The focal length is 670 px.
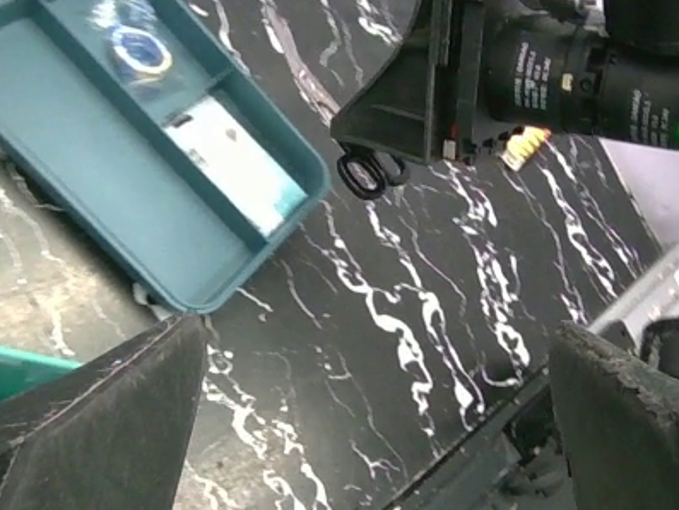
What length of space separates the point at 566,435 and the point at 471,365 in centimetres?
41.0

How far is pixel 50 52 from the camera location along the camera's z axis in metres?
0.425

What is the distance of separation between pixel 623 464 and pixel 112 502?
0.261ft

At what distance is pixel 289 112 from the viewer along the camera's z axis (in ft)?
1.678

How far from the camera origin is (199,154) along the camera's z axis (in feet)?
1.498

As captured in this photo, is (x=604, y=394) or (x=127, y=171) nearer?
(x=604, y=394)

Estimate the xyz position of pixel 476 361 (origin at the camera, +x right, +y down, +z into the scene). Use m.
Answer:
(0.112, 0.087, 0.540)

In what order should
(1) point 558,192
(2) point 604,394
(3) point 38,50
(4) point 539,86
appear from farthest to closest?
1. (1) point 558,192
2. (3) point 38,50
3. (4) point 539,86
4. (2) point 604,394

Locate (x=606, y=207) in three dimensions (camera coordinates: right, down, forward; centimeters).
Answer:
(28.5, -5.0, 69.7)

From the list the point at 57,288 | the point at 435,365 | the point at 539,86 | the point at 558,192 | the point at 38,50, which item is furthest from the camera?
the point at 558,192

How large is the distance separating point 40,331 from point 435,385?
0.913ft

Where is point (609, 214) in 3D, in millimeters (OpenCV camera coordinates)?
(289, -43, 698)

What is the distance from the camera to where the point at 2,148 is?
389 mm

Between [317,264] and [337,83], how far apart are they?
0.521 feet

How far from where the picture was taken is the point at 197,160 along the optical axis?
0.455 metres

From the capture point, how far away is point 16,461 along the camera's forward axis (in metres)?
0.079

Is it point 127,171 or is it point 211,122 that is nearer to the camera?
point 127,171

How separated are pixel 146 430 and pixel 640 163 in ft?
2.479

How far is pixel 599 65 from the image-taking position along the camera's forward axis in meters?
0.292

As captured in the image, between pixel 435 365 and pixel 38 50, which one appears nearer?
pixel 38 50

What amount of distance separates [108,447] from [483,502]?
457mm

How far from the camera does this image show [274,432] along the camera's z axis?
433mm

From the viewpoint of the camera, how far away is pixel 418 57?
0.341 meters
